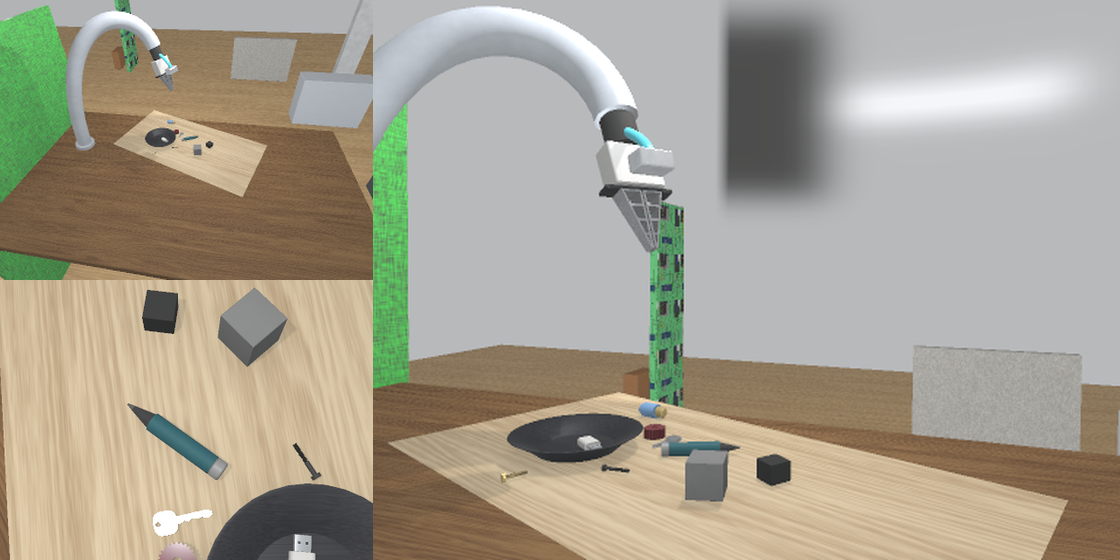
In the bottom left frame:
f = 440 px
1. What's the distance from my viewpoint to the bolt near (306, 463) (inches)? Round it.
around 13 in
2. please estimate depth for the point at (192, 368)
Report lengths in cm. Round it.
around 37 cm
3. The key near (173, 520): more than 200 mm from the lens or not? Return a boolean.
true
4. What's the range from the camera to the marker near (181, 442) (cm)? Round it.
around 33 cm
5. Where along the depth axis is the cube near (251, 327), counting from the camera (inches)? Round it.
around 13 in
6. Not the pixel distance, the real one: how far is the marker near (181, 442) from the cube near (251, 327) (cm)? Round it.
around 10 cm
